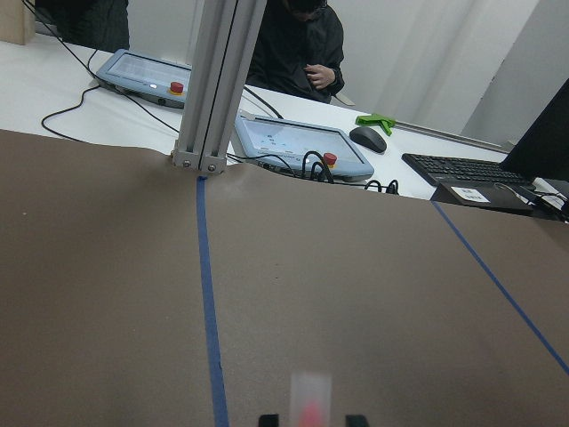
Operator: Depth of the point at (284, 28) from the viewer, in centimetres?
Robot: 161.3 centimetres
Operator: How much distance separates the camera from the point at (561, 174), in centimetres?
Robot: 93.8 centimetres
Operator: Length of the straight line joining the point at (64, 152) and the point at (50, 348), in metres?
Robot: 0.276 metres
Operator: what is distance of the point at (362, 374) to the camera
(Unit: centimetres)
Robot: 36.7 centimetres
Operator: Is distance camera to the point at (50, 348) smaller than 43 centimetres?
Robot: yes
